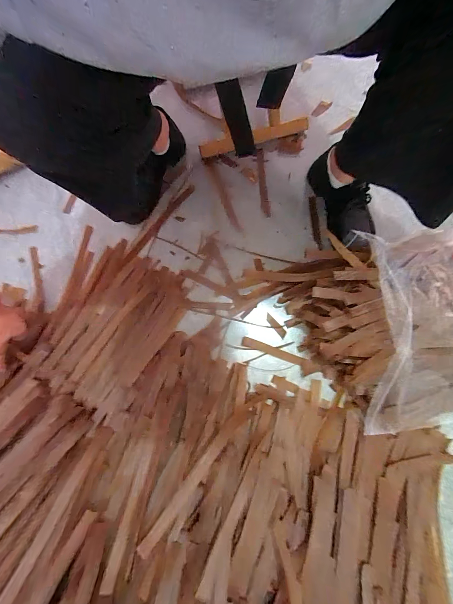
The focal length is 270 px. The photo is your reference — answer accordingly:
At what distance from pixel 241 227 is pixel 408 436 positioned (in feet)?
1.773

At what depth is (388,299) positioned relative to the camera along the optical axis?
42.3 cm

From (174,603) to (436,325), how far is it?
0.575 metres

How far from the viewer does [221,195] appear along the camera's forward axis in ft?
2.062

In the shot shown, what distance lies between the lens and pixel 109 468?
0.443 m

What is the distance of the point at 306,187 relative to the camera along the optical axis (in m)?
0.632

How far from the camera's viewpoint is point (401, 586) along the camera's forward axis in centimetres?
41.4

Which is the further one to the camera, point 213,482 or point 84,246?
point 84,246

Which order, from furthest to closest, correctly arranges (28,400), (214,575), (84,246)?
(84,246) > (28,400) > (214,575)

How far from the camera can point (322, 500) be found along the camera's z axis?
1.491ft

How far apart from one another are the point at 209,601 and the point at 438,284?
594mm

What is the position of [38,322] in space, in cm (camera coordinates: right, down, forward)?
(-38.9, 4.2, 55.3)

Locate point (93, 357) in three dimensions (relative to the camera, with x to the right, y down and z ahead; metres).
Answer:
(-0.262, 0.110, 0.525)

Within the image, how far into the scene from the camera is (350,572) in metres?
0.412

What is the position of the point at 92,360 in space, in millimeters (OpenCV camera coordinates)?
(-262, 115, 522)

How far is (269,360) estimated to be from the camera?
0.551 meters

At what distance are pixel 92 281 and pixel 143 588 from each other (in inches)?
20.77

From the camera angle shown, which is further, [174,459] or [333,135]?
[333,135]

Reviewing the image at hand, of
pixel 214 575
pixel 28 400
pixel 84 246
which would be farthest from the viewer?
pixel 84 246

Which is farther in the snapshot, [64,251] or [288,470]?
[64,251]

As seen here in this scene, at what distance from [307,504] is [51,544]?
388 mm

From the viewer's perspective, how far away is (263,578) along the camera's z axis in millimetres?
393

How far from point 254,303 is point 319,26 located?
1.400 feet
